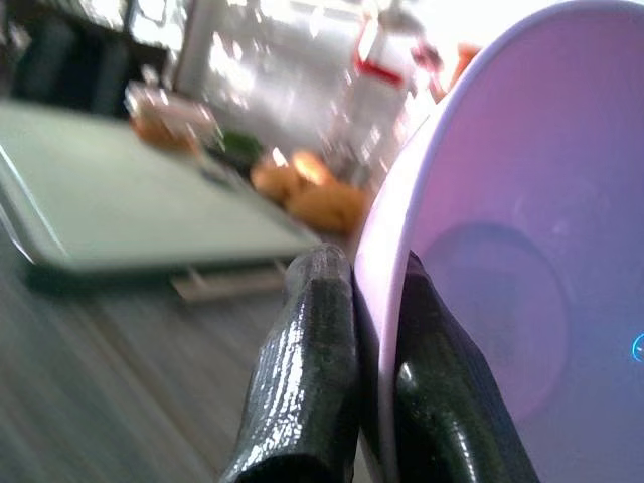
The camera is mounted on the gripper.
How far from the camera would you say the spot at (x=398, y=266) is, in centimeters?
The depth is 6.1 cm.
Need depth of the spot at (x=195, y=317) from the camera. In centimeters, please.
Around 28.6 cm.
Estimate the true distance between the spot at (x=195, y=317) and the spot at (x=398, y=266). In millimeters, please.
Somewhere around 251 mm.
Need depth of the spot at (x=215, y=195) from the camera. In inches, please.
Looks like 18.5 in.
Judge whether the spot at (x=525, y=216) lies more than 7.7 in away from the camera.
Nope.
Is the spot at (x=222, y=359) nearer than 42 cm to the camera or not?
Yep.
